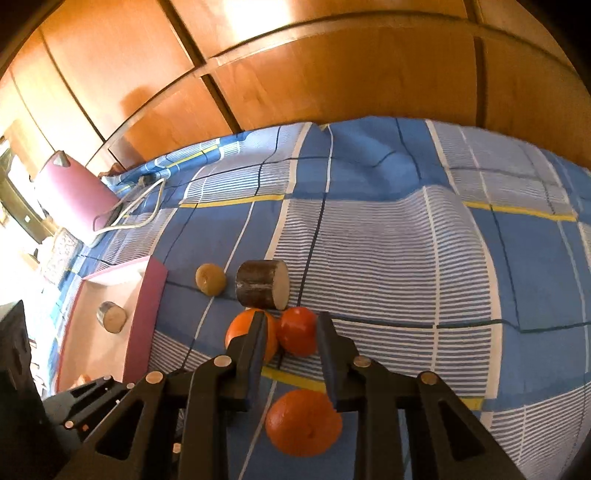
Input: Let me know the depth of point <434, 161>.
Output: 0.177 m
Input: Find the distance between point <174, 271> and the camera.
Output: 0.220 m
Input: How far are point <184, 243> and point <288, 299> from each other?
Output: 0.154 m
Input: Point <279, 97> and point <288, 299>: which is further from the camera?
Output: Point <279, 97>
Input: What depth does the camera see point <184, 243> at?
Output: 0.241 m
Input: From where the camera sits, does point <186, 225> lie nearer than point <405, 304>?
Output: Nope
